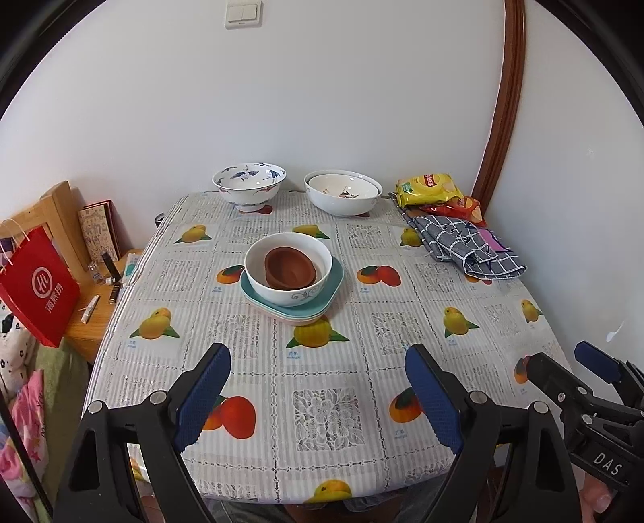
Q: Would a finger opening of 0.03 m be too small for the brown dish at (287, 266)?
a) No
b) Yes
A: b
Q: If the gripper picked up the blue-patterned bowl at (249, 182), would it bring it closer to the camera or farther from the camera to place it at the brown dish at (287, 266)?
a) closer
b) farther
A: a
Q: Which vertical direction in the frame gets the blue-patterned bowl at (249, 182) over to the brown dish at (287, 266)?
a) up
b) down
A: b
